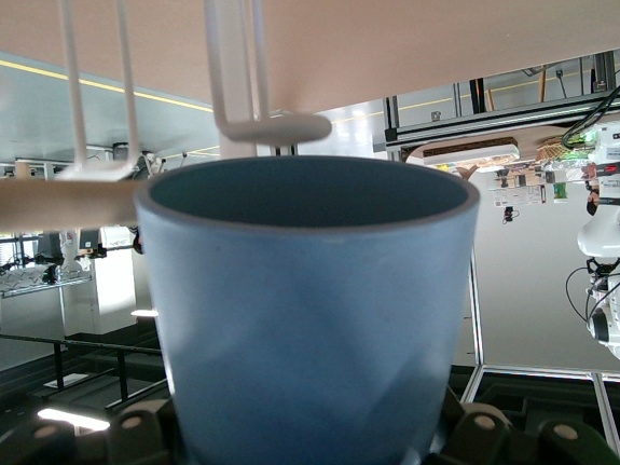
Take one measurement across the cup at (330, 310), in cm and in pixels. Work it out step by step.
True size: about 6.4 cm
Endpoints: (157, 310), (462, 310)
Size in the image = 462 - 157 = 305 px
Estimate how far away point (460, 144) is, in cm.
126.4
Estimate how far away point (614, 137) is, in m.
1.097
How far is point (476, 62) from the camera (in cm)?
55.2
